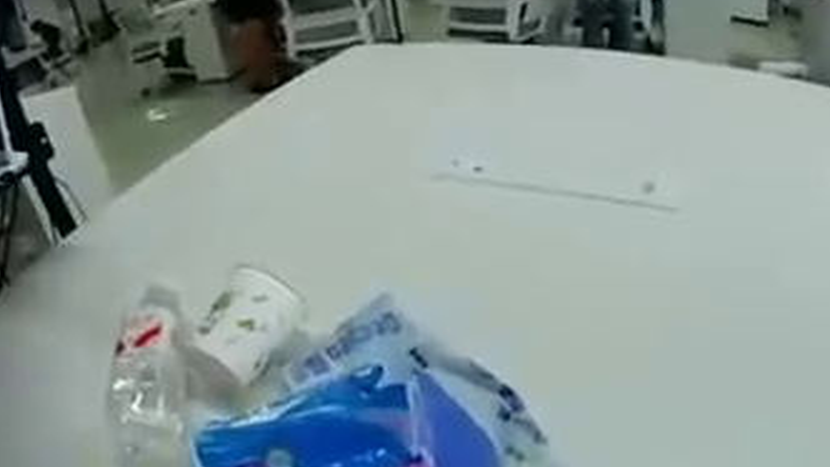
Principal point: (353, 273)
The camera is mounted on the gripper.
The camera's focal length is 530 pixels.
Report x, y, z in inches for the white paper cup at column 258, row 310, relative to the camera, with axes x right, y down, z forward.
=> (-3.3, 1.1, 14.9)
Give the 3D coordinates of the bottle relative to the camera origin, in inches, with the axis convention x right, y down, z forward.
=> (-6.4, 3.4, 13.5)
